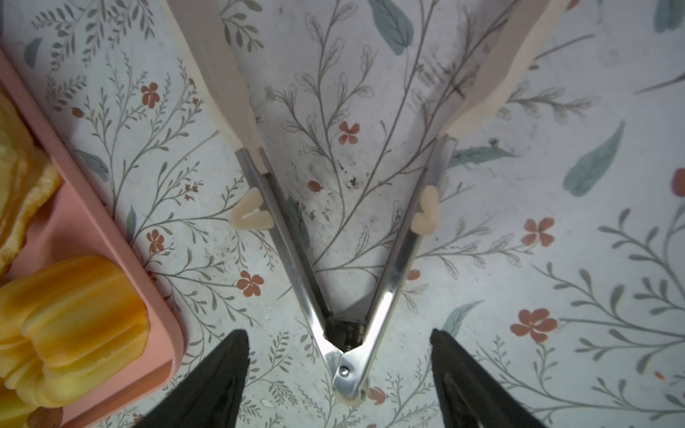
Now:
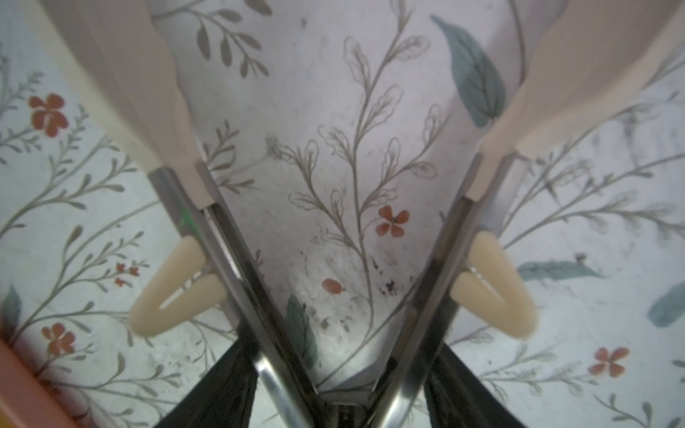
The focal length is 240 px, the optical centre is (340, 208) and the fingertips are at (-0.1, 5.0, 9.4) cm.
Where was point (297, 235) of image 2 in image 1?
[288, 151]
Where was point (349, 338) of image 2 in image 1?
[330, 226]
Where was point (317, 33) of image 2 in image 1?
[289, 15]
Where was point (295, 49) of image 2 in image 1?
[277, 28]
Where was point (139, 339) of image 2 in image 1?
[199, 238]
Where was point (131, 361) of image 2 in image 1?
[195, 254]
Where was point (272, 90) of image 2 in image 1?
[266, 56]
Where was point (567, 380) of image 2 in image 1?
[504, 251]
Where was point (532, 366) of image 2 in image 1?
[472, 239]
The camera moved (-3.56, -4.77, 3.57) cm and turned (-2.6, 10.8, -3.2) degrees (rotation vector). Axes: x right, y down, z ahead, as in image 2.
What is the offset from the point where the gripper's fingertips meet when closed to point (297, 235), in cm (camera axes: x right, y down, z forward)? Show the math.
In image 1: (288, 151)
Lens distortion: small
Without the rotation = (288, 151) rotated by (2.6, -10.8, 3.2) degrees = (241, 131)
Disparity in y = 131 - 235 = -104 px
Pixels from centre = 131 - 208 = -77 px
Depth = (focal length * move down - pixels from centre * move ahead) / disparity = (240 * (-4.77) - (-77) * 3.57) / (-104) = (-1144.8 - (-274.89)) / (-104) = -869.91 / (-104) = 8.4 cm
Right of the camera = (x - centre x) * depth / focal length = (297 - 340) * 8.4 / 240 = -1.5 cm
Down from the camera = (y - centre y) * depth / focal length = (235 - 208) * 8.4 / 240 = 0.9 cm
Offset = (right, down, depth) - fingertips = (-1.5, 0.9, 8.4) - (-0.1, 5.0, 9.4) = (-1.4, -4.1, -1.0) cm
If I closed now, would that point be between the fingertips? no
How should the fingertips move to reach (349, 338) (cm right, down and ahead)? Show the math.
In image 1: (330, 226)
Lens distortion: small
Without the rotation = (330, 226) rotated by (2.6, -10.8, 3.2) degrees = (283, 213)
Disparity in y = 213 - 338 = -125 px
Pixels from centre = 213 - 208 = 5 px
Depth = (focal length * move down - pixels from centre * move ahead) / disparity = (240 * (-4.77) - 5 * 3.57) / (-125) = (-1144.8 - 17.85) / (-125) = -1162.65 / (-125) = 9.3 cm
Right of the camera ~ 0.3 cm
Down from the camera ~ 4.7 cm
Offset = (right, down, depth) - fingertips = (0.3, 4.7, 9.3) - (-0.1, 5.0, 9.4) = (0.4, -0.3, -0.1) cm
If I closed now, would that point be between the fingertips? yes
